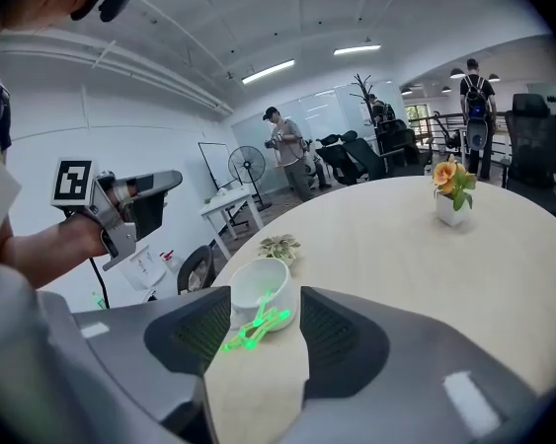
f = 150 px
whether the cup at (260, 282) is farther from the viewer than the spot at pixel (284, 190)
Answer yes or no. No
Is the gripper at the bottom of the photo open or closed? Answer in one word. Open
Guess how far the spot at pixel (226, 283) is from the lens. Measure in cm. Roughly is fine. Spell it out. Thirty-seven centimetres
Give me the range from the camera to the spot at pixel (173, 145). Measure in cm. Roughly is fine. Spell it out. One hundred ninety-seven centimetres
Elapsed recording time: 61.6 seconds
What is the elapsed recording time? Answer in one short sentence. The elapsed recording time is 61.6 seconds.
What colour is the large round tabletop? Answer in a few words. Light beige
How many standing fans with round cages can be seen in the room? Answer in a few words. Just one fan
